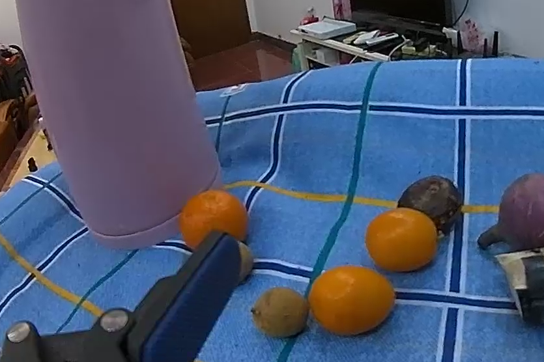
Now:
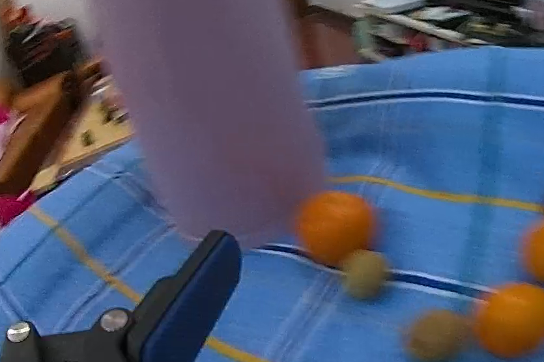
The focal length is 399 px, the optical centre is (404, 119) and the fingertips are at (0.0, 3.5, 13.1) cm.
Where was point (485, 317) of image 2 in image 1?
[313, 294]
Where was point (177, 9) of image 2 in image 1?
[83, 36]
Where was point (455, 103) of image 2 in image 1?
[331, 113]
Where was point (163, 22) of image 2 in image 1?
[72, 48]
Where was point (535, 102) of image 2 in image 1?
[407, 109]
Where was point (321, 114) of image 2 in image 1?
[219, 129]
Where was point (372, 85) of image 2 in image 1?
[263, 100]
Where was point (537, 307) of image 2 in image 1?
[364, 287]
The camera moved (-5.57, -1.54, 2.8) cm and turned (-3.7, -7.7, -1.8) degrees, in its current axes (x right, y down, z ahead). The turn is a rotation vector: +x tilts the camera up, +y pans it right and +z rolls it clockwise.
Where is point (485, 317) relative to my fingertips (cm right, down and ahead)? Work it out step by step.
Match in image 1: (313, 294)
Lens distortion: too large to triangulate
Depth ~ 16.0 cm
Right of the camera ~ 3.6 cm
Down from the camera ~ 8.8 cm
From the fingertips = (right, down, depth) - fingertips = (3.6, 8.8, 16.0) - (0.0, 3.5, 13.1) = (3.6, 5.3, 2.9) cm
Between the fingers? no
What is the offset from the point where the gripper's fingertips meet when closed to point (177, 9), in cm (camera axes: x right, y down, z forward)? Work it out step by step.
Match in image 1: (83, 36)
Lens distortion: too large to triangulate
Depth ~ 18.2 cm
Right of the camera ~ -12.1 cm
Down from the camera ~ -5.9 cm
From the fingertips = (right, down, depth) - fingertips = (-12.1, -5.9, 18.2) - (0.0, 3.5, 13.1) = (-12.1, -9.4, 5.1) cm
Between the fingers? no
